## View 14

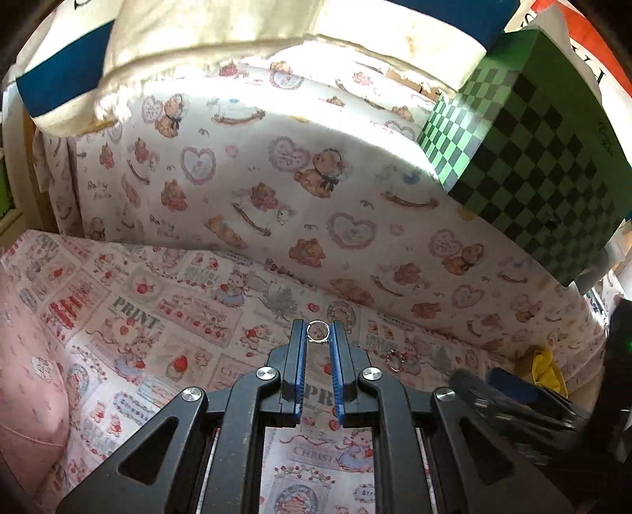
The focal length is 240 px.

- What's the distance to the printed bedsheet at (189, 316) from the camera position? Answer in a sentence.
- The depth at the printed bedsheet at (189, 316) is 0.169 m.
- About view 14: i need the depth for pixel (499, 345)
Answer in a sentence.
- From the lens, pixel (499, 345) is about 0.233 m away.
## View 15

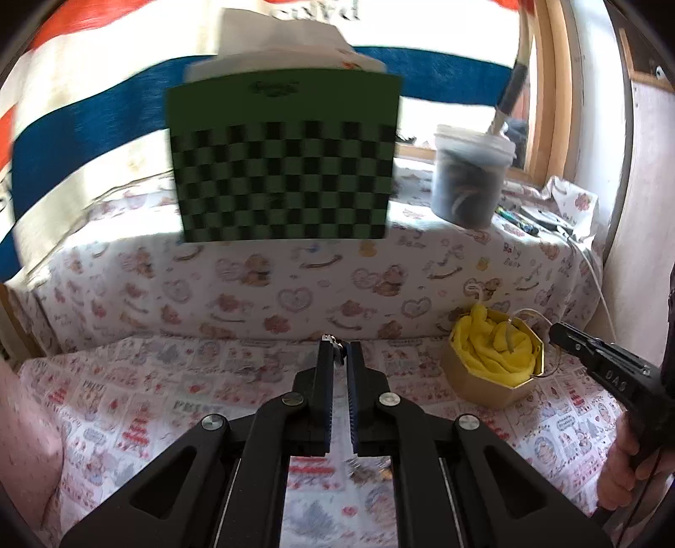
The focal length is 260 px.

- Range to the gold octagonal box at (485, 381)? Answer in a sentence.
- Looking through the camera, the gold octagonal box at (485, 381) is about 0.202 m away.
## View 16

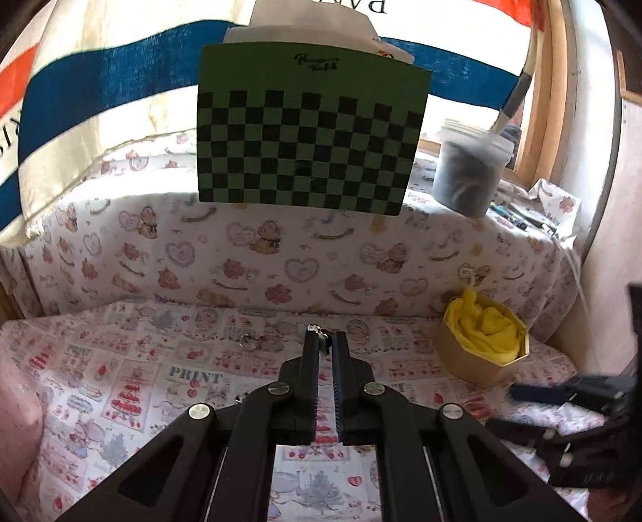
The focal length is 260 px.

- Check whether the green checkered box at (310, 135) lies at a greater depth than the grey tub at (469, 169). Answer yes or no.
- no
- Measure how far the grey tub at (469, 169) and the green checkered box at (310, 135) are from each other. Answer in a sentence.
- Taking depth into account, the grey tub at (469, 169) and the green checkered box at (310, 135) are 0.181 m apart.
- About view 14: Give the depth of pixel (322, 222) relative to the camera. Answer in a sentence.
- From where the picture was taken, pixel (322, 222) is about 0.180 m away.
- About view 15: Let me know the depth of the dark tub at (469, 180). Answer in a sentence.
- The dark tub at (469, 180) has a depth from the camera of 0.222 m.
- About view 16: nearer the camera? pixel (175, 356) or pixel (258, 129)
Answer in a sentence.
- In the comparison between pixel (175, 356) and pixel (258, 129), the closer to the camera is pixel (258, 129).
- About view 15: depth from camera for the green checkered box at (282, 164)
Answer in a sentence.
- The green checkered box at (282, 164) lies at roughly 0.164 m from the camera.
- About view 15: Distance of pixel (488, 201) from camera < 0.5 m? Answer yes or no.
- yes
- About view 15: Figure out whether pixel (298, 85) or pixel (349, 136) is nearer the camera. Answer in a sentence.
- Of pixel (298, 85) and pixel (349, 136), the one nearer the lens is pixel (298, 85).
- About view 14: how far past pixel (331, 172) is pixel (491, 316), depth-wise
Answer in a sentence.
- The extra depth of pixel (491, 316) over pixel (331, 172) is 0.052 m.
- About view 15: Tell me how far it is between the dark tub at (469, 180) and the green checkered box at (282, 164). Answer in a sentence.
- From the dark tub at (469, 180) to the green checkered box at (282, 164) it is 0.181 m.
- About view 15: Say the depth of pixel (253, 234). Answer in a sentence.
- The image puts pixel (253, 234) at a depth of 0.195 m.
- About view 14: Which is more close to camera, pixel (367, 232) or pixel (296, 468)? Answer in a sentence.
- Between pixel (296, 468) and pixel (367, 232), the nearer to the camera turns out to be pixel (296, 468).
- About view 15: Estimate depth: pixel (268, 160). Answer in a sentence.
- Judging by eye, pixel (268, 160) is 0.161 m from the camera.
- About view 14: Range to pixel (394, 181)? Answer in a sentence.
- In camera coordinates, pixel (394, 181) has a depth of 0.147 m.
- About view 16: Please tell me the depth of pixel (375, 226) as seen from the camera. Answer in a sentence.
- Measured from the camera, pixel (375, 226) is 0.241 m away.
